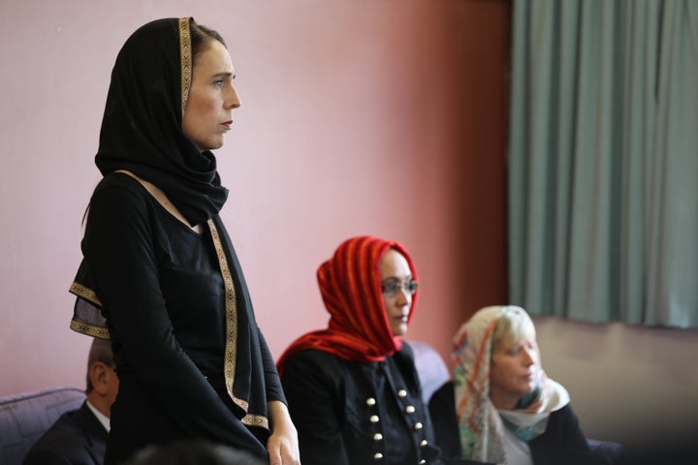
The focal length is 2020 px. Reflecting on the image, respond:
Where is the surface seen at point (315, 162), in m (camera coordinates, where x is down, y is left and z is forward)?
(-0.27, 0.13, 7.69)

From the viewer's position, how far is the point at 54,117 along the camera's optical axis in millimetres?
5750

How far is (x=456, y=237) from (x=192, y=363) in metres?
5.90

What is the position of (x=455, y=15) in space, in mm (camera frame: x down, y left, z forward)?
(-983, -482, 9172)

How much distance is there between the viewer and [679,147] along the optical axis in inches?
326

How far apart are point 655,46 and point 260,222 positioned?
6.94 ft

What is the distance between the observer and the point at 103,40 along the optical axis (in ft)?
19.8

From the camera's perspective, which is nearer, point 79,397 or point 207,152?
point 207,152

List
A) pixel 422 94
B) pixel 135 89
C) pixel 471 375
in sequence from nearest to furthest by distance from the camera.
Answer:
pixel 135 89 < pixel 471 375 < pixel 422 94

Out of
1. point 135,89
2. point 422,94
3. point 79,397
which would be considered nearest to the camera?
point 135,89

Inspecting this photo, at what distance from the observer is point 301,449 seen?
553 centimetres

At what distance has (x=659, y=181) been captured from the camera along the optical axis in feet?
27.4

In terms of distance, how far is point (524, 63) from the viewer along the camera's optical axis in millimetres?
9352

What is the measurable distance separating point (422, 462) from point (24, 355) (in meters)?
1.16

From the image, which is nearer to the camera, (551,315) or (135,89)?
(135,89)

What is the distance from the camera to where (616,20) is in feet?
28.7

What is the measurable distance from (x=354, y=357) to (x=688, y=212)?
2.84 meters

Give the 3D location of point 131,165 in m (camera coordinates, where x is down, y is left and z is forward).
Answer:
(-0.12, 0.38, 3.57)

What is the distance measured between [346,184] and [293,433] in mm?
4250

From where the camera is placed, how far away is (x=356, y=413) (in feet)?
18.6

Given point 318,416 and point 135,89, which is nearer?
point 135,89

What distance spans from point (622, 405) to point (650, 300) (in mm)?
511

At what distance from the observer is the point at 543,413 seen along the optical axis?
6.61 metres
